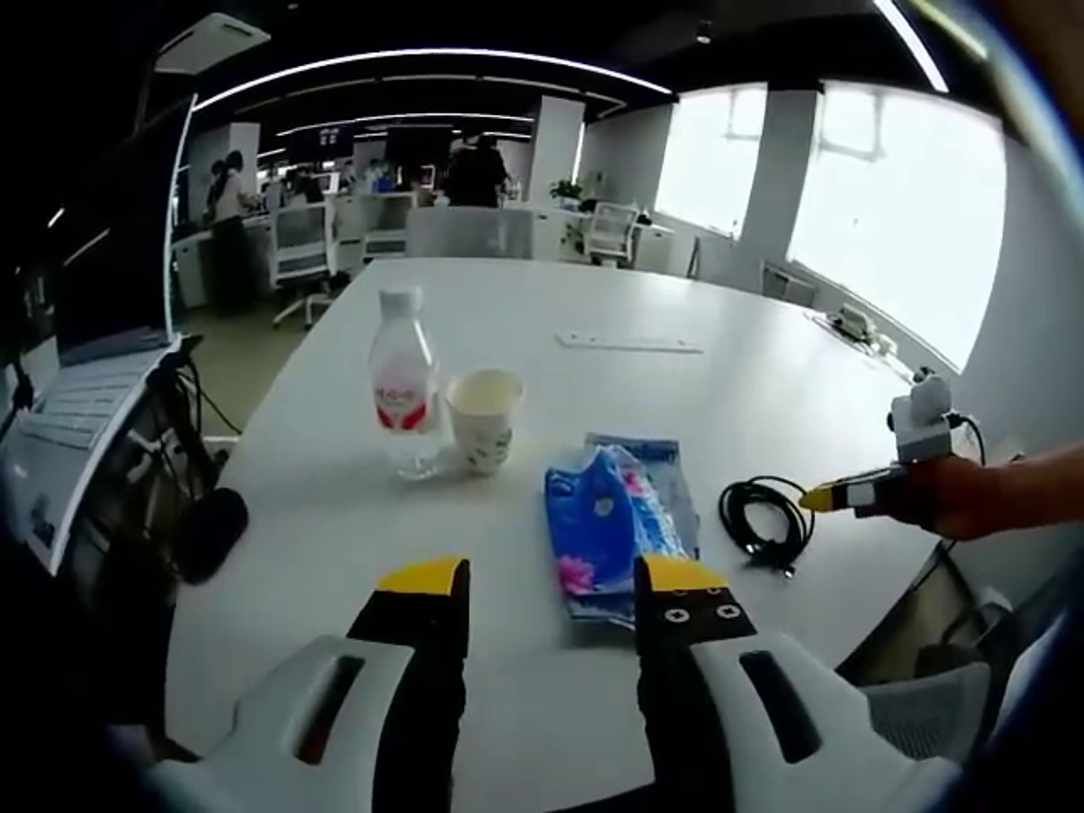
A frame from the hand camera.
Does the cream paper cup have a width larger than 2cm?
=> Yes.
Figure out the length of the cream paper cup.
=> 9.5cm.
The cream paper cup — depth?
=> 28.0cm.
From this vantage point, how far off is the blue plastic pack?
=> 27.0cm.
